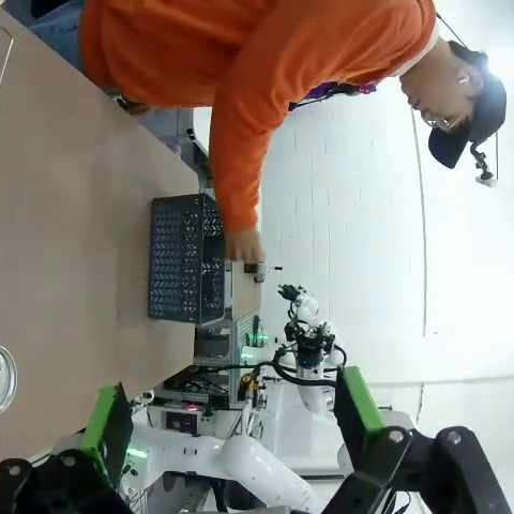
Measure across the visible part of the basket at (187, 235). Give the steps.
Physical span ≈ 27.8 cm
Opposite edges: (186, 196), (186, 321)
Span in the image = 321 − 196 = 125 px
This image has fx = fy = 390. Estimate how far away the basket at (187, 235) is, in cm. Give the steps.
Depth = focal length × physical span ÷ span in the image = 390 × 27.8 ÷ 125 = 86.7 cm
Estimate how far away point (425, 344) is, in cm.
415.8
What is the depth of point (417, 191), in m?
4.28
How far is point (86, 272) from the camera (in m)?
0.62
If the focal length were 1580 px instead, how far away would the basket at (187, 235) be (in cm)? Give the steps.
Depth = focal length × physical span ÷ span in the image = 1580 × 27.8 ÷ 125 = 351.4 cm
